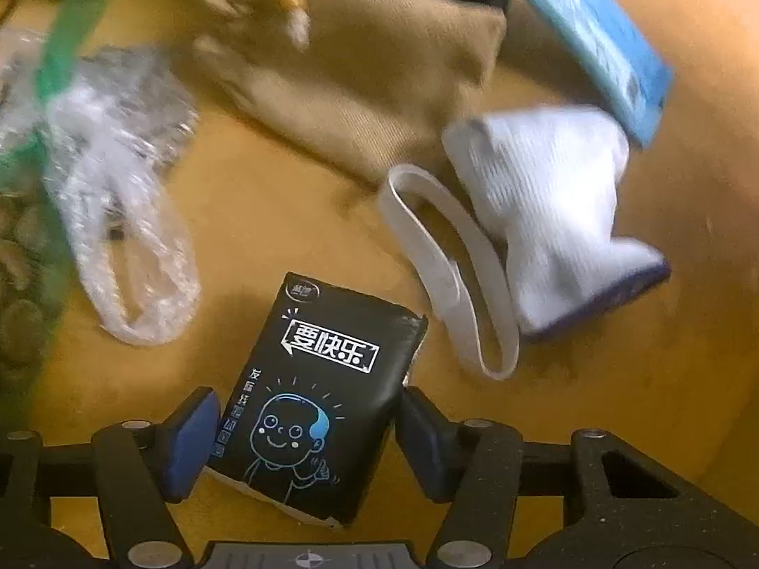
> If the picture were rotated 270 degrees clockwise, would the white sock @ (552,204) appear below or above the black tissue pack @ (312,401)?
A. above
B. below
A
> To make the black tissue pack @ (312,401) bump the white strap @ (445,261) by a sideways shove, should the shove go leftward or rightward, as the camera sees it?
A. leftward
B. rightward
B
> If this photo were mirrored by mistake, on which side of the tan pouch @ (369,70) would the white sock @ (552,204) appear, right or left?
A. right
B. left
B
